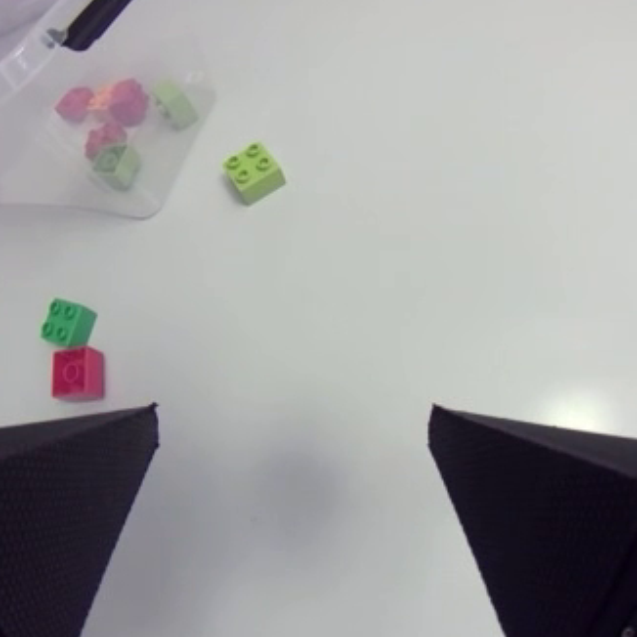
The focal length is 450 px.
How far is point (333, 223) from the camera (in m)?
0.282
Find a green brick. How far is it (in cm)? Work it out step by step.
Location: (253, 170)
Endpoints: (233, 185), (275, 160)
Apparent size = √((275 - 233)² + (185 - 160)²) = 49 px
True size ≈ 3.2 cm
Depth = focal length · true size / apparent size = 450 · 3.2 / 49 = 29.4 cm
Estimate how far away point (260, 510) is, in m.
0.229
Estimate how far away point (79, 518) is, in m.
0.065
